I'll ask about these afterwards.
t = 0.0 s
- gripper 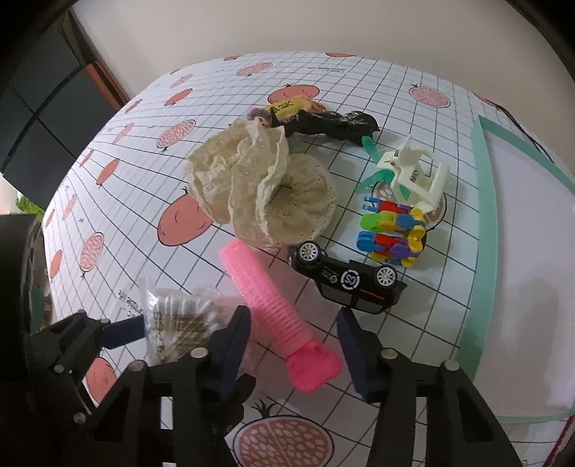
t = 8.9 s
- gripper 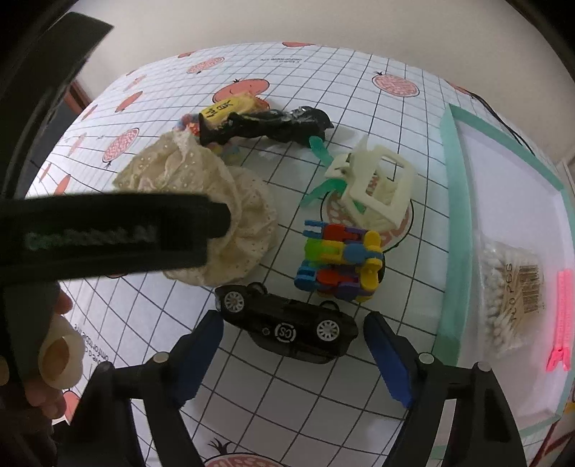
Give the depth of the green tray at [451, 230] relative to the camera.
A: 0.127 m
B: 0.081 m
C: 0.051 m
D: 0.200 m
A: 0.127 m
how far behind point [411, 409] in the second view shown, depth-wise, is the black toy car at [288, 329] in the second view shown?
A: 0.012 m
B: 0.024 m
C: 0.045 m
C: 0.045 m
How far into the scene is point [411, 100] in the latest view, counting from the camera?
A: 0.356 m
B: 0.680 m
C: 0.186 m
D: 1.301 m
C: 0.186 m
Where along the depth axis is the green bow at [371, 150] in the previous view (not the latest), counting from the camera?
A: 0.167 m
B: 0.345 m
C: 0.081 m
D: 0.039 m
A: 0.167 m
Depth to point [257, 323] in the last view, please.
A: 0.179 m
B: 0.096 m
B: 0.096 m
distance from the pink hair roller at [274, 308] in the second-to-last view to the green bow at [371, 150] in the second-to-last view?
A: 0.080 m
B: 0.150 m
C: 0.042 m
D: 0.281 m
B: 0.150 m
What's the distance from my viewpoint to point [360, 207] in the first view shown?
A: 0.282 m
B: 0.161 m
B: 0.161 m
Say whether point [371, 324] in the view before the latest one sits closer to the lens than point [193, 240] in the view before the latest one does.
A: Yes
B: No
A: Yes
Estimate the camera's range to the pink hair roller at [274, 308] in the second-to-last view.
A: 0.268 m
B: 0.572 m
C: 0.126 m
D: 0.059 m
C: 0.126 m
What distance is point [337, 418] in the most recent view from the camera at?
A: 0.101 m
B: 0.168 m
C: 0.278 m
A: 0.101 m
